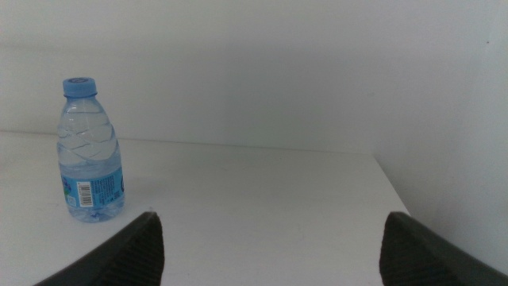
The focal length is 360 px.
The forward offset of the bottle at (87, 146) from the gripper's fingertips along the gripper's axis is 26.3 centimetres.
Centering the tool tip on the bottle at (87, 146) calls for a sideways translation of 18.7 centimetres to the left.
